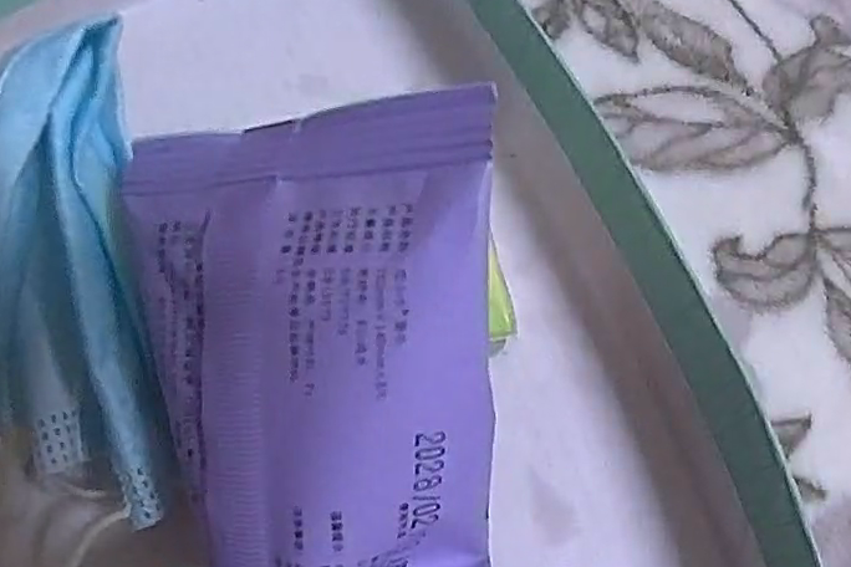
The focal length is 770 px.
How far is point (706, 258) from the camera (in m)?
0.15
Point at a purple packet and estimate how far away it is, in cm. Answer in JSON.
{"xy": [307, 258], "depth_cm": 9.7}
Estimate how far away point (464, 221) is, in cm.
9.2
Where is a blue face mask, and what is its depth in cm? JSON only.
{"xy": [31, 330], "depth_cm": 12.0}
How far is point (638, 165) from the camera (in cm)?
16.0
